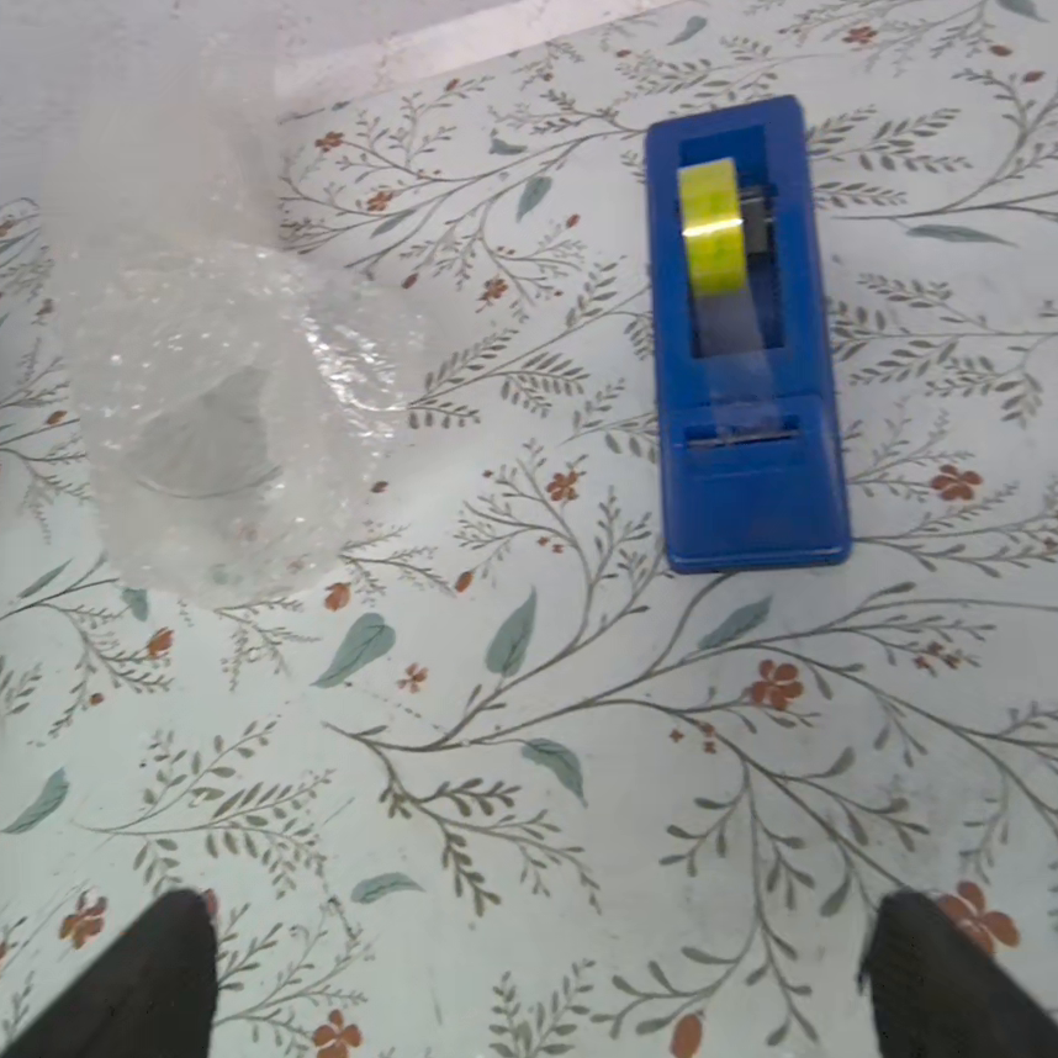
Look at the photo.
the blue tape dispenser aperture needed	54 millimeters
physical length of the blue tape dispenser	156 millimeters
the blue tape dispenser depth estimate	252 millimeters
distance from camera to the yellow tape roll	272 millimeters
